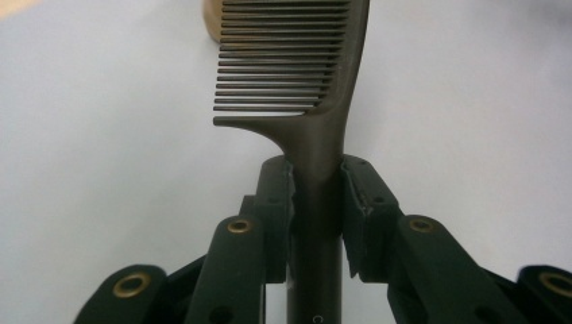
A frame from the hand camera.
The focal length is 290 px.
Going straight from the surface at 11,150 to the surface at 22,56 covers 9 cm.
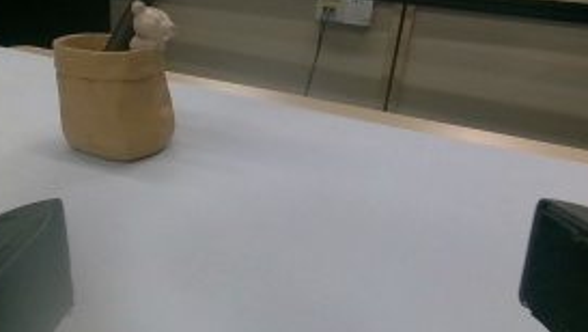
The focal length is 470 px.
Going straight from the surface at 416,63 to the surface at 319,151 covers 121 cm.
